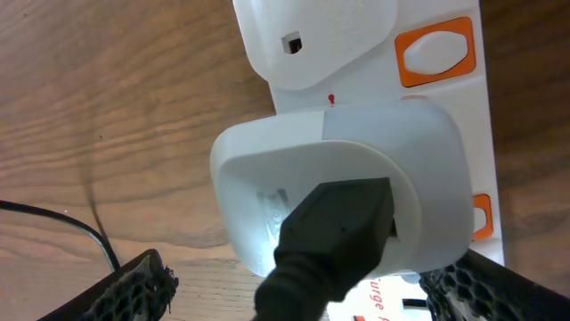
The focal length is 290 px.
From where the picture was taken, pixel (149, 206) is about 0.182 m away.
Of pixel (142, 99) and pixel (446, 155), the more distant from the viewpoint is pixel (142, 99).
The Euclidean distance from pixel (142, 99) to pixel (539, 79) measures 0.174 m.
